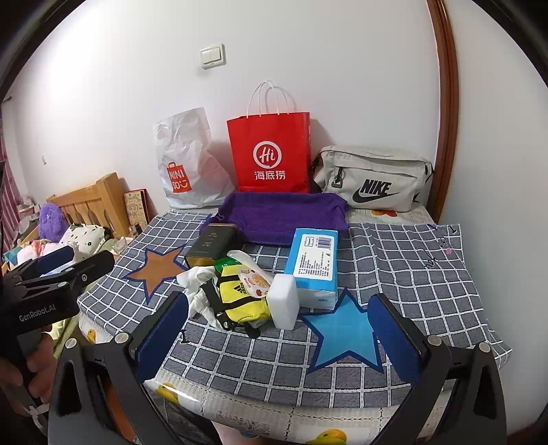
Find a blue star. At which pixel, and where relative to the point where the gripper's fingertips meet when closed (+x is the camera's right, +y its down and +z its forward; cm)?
(346, 339), offset (10.4, 12.8, 15.7)

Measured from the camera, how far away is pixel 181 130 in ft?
1.66

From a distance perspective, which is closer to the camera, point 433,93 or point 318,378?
point 318,378

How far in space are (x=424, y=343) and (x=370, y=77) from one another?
72.9 cm

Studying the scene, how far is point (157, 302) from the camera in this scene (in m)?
0.36

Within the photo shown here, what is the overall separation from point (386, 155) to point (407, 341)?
61.7 cm

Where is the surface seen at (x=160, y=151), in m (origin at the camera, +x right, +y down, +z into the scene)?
(-0.370, -0.255, 0.552)

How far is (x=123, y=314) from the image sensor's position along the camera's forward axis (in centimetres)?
32.9

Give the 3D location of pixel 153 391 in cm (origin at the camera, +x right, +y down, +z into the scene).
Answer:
(-19.7, 24.8, 21.6)

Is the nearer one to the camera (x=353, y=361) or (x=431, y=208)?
(x=353, y=361)

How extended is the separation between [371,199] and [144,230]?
71.1cm

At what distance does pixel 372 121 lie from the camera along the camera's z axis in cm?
57.7

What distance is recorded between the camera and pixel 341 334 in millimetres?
295

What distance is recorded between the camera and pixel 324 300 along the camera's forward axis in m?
0.33

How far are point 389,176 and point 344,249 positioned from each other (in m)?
0.27

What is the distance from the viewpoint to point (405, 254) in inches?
16.80

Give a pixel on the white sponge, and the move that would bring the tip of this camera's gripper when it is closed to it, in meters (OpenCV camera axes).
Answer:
(283, 301), offset (0.006, 0.055, 0.143)

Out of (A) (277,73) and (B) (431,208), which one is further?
(B) (431,208)

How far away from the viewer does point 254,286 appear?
31.7cm
